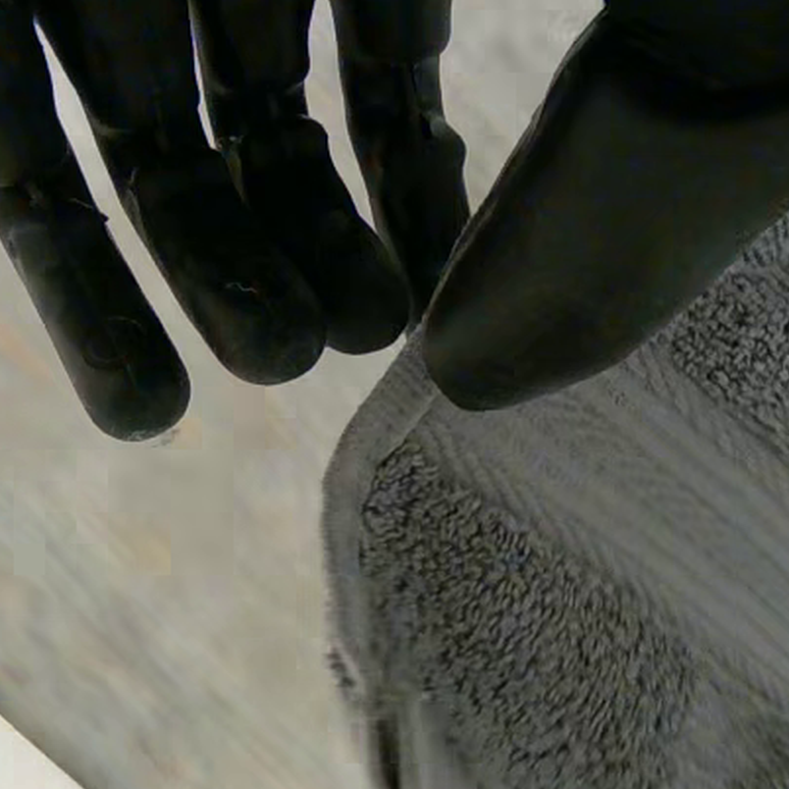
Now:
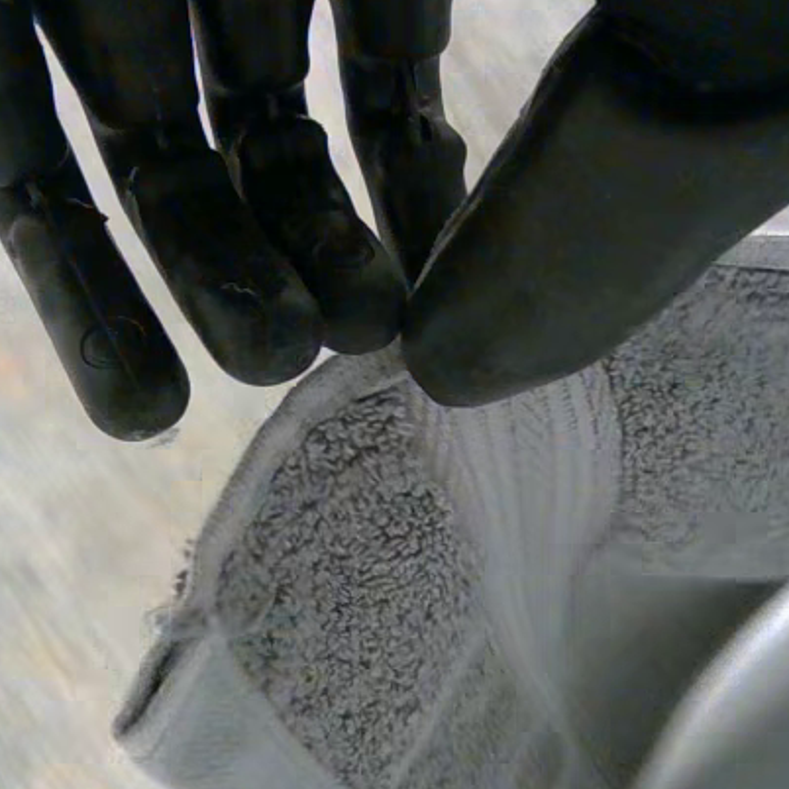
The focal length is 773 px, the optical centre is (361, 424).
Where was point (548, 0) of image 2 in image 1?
[479, 80]
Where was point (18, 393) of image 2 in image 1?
[164, 560]
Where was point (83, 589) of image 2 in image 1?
[268, 701]
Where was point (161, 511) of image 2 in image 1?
[309, 616]
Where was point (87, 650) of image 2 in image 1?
[288, 750]
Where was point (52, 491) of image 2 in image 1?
[216, 630]
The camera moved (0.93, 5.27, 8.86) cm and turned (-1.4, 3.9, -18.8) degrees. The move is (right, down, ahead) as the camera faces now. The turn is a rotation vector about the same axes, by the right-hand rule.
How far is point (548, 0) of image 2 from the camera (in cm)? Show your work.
Same point in image 1: (479, 80)
Lens distortion: small
Without the rotation = (479, 80) rotated by (1.4, -3.9, 18.8) degrees = (534, 110)
Shift in y = 110 − 0 = 110 px
Pixels from centre = 110 − 424 = -314 px
Depth = (focal length × move down − pixels from centre × move ahead) ÷ shift = (773 × 5.27 − (-314) × 8.86) ÷ 110 = (4073.71 − (-2782.04)) ÷ 110 = 6855.75 ÷ 110 = 62.3 cm
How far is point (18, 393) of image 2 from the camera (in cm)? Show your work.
Same point in image 1: (164, 560)
Lens distortion: small
Without the rotation = (164, 560) rotated by (1.4, -3.9, 18.8) degrees = (77, 463)
Shift in y = 463 − 393 = 70 px
Pixels from centre = 463 − 424 = 39 px
Depth = (focal length × move down − pixels from centre × move ahead) ÷ shift = (773 × 5.27 − 39 × 8.86) ÷ 70 = (4073.71 − 345.54) ÷ 70 = 3728.17 ÷ 70 = 53.3 cm
